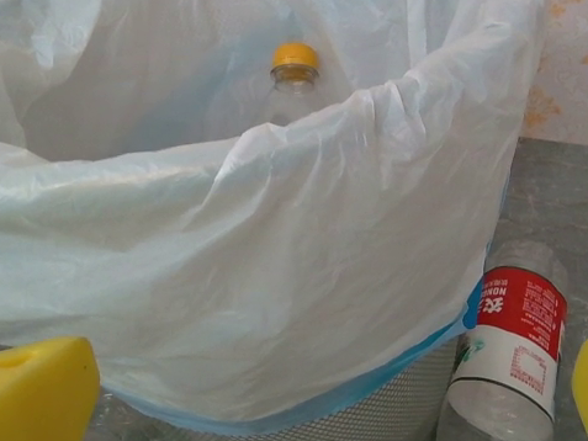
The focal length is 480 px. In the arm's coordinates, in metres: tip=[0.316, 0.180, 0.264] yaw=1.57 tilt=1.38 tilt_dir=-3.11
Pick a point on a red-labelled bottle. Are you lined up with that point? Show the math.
Red-labelled bottle: pixel (512, 350)
Spot straight below the gripper: below the image
Gap right in the image: about 0.081 m
Gap up in the image: about 0.116 m
Image right, in the arm's axes = (cos(yaw), sin(yaw)) = (cos(1.57), sin(1.57)) = (0.001, 1.000)
Image up, in the arm's axes = (-sin(yaw), cos(yaw)) = (-1.000, 0.001)
Move = gap right * image right + gap up * image up = 0.081 * (0.001, 1.000) + 0.116 * (-1.000, 0.001) = (-0.116, 0.081) m
New position = tip + move = (0.316, 0.180) + (-0.116, 0.081) = (0.200, 0.261) m
Distance to move = sqrt((-0.116)^2 + 0.081^2) = 0.141 m
Lined up (within 0.02 m)? 0.141 >= 0.02, so no
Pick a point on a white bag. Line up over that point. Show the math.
White bag: pixel (305, 196)
Spot straight below the gripper: below the image
Gap right in the image: about -0.005 m
Gap up in the image: about 0.029 m
Image right, in the arm's axes = (cos(yaw), sin(yaw)) = (cos(1.57), sin(1.57)) = (0.001, 1.000)
Image up, in the arm's axes = (-sin(yaw), cos(yaw)) = (-1.000, 0.001)
Move = gap right * image right + gap up * image up = -0.005 * (0.001, 1.000) + 0.029 * (-1.000, 0.001) = (-0.029, -0.005) m
New position = tip + move = (0.316, 0.180) + (-0.029, -0.005) = (0.287, 0.175) m
Distance to move = sqrt((-0.029)^2 + (-0.005)^2) = 0.029 m
Lined up before the move (within 0.02 m)? 0.029 >= 0.02, so no
